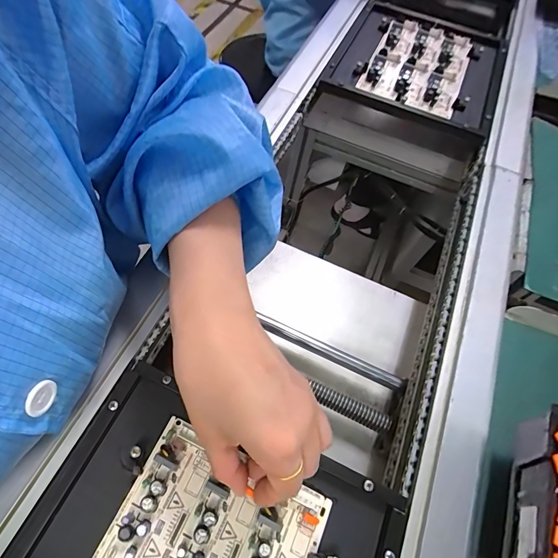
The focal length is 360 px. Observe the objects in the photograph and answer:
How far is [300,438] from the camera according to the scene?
0.19 meters

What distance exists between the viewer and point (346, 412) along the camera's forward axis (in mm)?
378

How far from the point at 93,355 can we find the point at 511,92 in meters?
0.59

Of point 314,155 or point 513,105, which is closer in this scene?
point 513,105

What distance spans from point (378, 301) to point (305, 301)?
9.4 cm

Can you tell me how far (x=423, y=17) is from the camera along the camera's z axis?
59.8 cm

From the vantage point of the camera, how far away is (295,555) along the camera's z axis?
244mm

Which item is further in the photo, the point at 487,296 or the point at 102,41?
the point at 487,296

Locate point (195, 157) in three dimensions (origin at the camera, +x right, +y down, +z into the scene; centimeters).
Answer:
(-5.4, -7.7, 23.0)

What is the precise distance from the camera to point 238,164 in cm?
23.1

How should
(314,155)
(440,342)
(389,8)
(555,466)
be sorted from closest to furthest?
1. (555,466)
2. (440,342)
3. (389,8)
4. (314,155)

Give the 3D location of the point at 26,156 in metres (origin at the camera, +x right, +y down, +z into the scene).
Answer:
(-0.128, -0.062, 0.173)

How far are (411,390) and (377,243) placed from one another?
1.02m

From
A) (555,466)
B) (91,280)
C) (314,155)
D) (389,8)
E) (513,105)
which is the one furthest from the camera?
(314,155)

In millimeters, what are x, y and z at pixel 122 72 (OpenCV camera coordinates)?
(-104, -135, 235)

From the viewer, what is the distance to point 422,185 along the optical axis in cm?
69.2

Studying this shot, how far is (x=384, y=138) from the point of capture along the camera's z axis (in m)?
0.66

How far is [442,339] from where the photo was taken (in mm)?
353

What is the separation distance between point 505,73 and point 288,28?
0.52 metres

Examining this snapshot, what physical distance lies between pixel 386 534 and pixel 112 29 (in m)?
0.38

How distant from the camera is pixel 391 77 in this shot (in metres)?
0.53

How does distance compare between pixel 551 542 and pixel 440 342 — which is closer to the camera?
pixel 551 542

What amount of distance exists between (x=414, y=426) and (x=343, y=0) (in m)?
0.68
